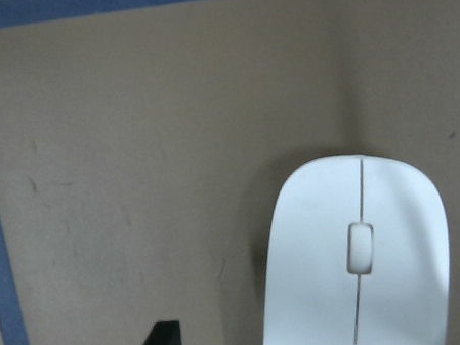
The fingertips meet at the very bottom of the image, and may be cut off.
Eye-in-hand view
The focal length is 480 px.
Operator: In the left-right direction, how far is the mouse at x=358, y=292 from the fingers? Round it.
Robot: 1 centimetre to the right, approximately.
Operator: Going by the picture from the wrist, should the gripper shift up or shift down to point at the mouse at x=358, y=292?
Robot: In the picture, up.
